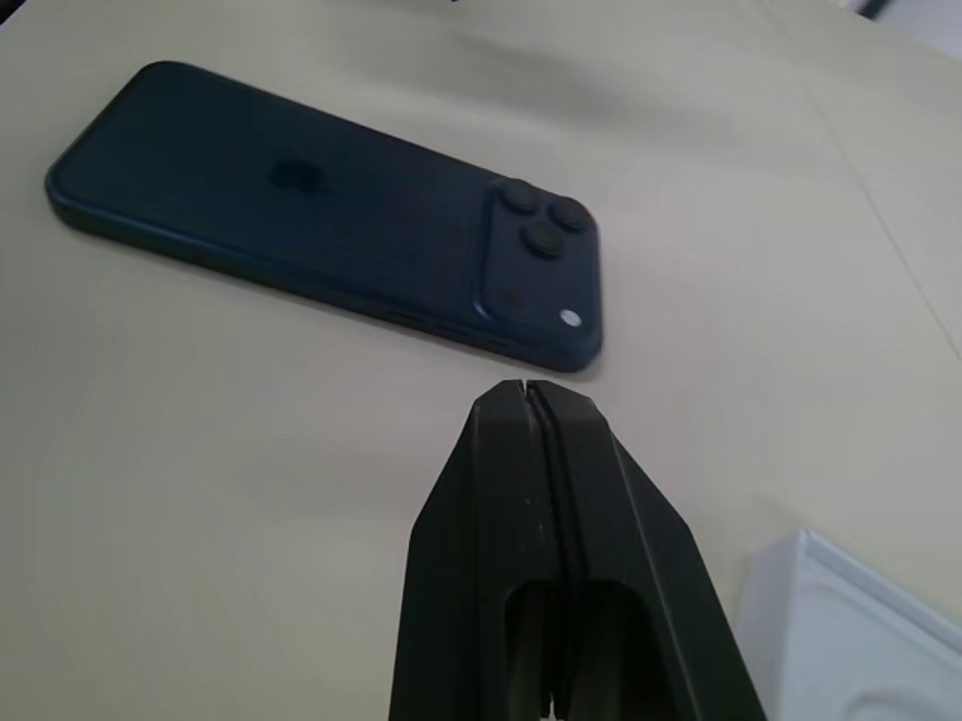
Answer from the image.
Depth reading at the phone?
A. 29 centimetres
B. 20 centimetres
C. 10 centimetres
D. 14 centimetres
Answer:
B.
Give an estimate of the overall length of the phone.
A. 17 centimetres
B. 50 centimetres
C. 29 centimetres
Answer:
A.
